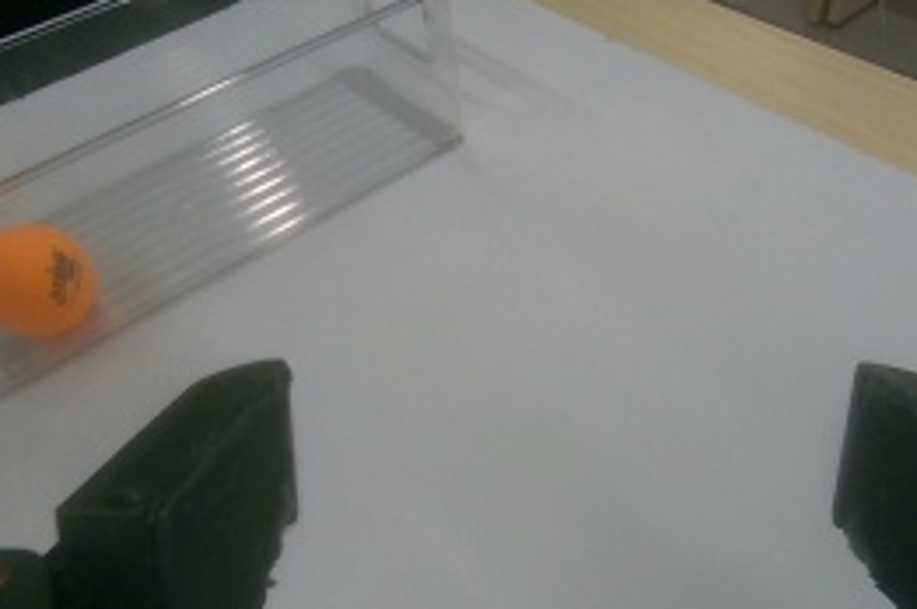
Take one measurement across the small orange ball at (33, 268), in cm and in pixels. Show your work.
Physical span ~ 3.9 cm
Opposite edges: (33, 225), (33, 334)
Span in the image = 334 - 225 = 109 px
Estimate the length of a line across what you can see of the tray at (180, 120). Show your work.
Physical span ~ 12.0 cm
Opposite edges: (50, 21), (158, 302)
Span in the image = sqrt((158 - 50)**2 + (302 - 21)**2) = 301 px
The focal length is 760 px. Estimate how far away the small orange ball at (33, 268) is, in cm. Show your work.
Depth = focal length * physical span / span in the image = 760 * 3.9 / 109 = 27.2 cm
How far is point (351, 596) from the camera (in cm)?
21.7
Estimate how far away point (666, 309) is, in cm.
27.9
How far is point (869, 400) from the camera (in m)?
0.091
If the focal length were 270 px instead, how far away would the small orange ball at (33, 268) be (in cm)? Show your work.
Depth = focal length * physical span / span in the image = 270 * 3.9 / 109 = 9.7 cm
